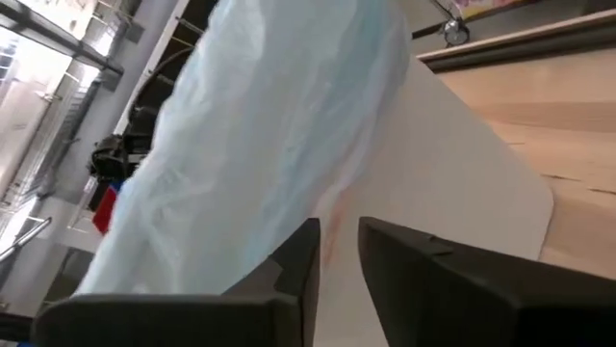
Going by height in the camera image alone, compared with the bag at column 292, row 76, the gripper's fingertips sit lower.
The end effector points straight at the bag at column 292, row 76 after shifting 1.8cm to the left and 4.9cm up.
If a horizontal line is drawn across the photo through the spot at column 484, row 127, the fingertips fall below it.
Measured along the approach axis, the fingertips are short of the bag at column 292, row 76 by 3.7cm.
